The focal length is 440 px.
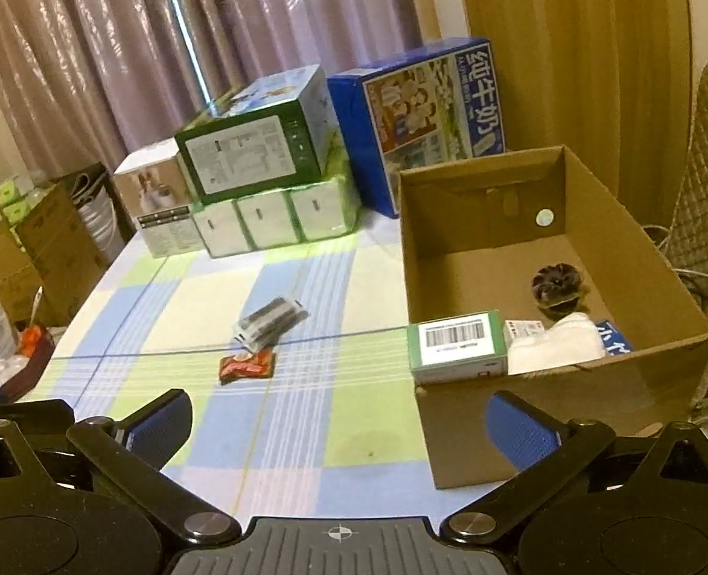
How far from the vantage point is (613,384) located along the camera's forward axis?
25.4 centimetres

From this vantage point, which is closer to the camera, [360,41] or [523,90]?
[523,90]

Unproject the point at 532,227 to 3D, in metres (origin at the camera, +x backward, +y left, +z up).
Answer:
(-0.558, -0.233, 0.078)

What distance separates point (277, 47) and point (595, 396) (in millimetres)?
1570

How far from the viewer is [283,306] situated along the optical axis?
0.555 m

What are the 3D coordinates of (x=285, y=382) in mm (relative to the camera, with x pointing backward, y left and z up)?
(-482, 75, -104)

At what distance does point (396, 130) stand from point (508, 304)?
307 mm

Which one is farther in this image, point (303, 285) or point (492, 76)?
point (492, 76)

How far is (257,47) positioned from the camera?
142.9cm

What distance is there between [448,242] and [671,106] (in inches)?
26.53

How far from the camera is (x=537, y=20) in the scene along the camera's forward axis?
668mm

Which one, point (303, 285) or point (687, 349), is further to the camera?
point (303, 285)

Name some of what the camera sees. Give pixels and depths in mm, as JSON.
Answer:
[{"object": "grey foil packet", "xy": [273, 319], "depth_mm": 539}, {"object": "red snack packet", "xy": [247, 367], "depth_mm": 500}, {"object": "dark round ornament", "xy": [556, 283], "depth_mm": 452}, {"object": "barcode", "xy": [457, 344], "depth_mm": 250}, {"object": "brown cardboard box", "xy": [636, 260], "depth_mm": 351}]

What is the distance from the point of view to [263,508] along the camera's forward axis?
14.14 inches

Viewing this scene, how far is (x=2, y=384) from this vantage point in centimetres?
95.7

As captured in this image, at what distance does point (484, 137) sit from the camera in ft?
2.407

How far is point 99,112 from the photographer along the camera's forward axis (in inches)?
59.45

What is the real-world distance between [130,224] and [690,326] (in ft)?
6.553
